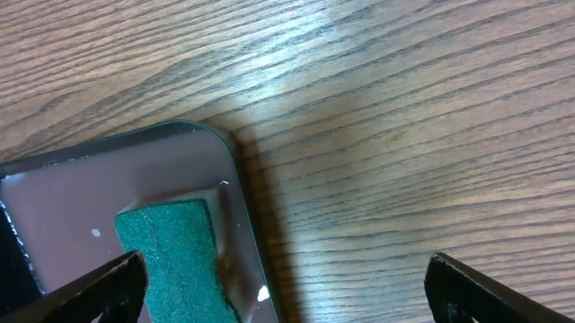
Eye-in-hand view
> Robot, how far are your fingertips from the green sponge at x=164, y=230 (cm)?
9
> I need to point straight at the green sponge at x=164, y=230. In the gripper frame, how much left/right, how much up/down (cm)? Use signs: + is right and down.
(-7, 3)
